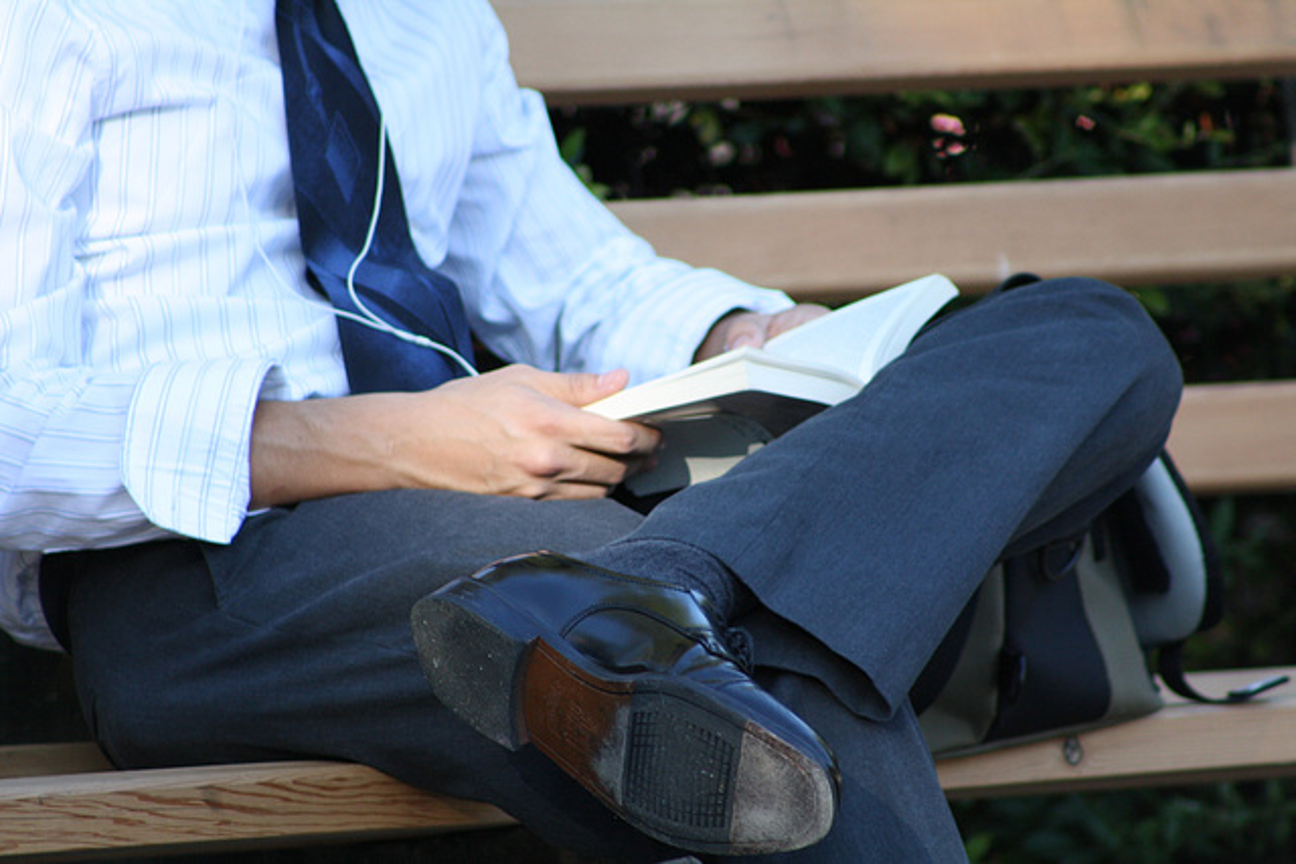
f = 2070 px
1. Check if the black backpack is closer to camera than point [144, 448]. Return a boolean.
false
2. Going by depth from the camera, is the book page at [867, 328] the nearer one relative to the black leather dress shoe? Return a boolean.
false
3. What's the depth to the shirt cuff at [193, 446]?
Maybe 4.3ft.
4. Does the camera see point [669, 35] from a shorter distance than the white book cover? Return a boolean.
false
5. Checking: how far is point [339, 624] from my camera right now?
4.2ft or so.
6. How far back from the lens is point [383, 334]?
It's roughly 4.9ft from the lens.
